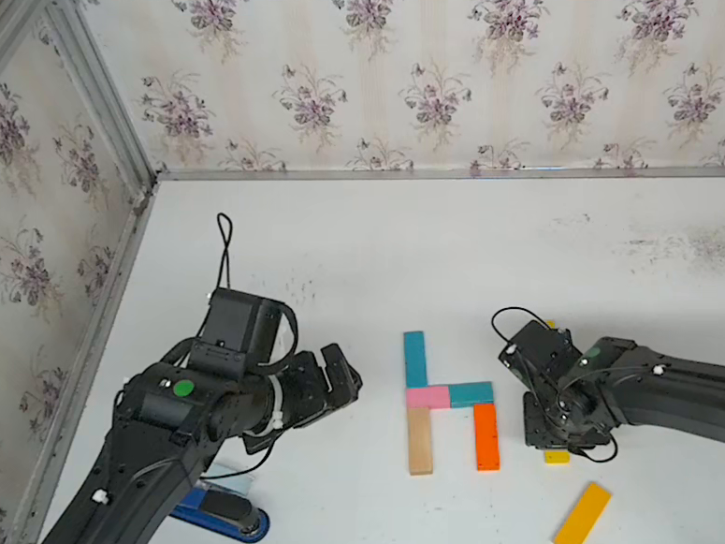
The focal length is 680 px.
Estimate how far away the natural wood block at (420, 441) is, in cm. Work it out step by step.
Edges: (420, 406), (420, 476)
Real size ≈ 9.1 cm
Apparent size = 476 − 406 = 70 px
Depth = focal length × real size ÷ apparent size = 680 × 9.1 ÷ 70 = 88.4 cm
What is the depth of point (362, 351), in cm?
100.1
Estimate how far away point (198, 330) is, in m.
0.612
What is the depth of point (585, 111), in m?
1.188
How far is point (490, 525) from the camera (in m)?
0.849
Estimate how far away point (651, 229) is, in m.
1.150
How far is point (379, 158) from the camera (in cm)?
124.4
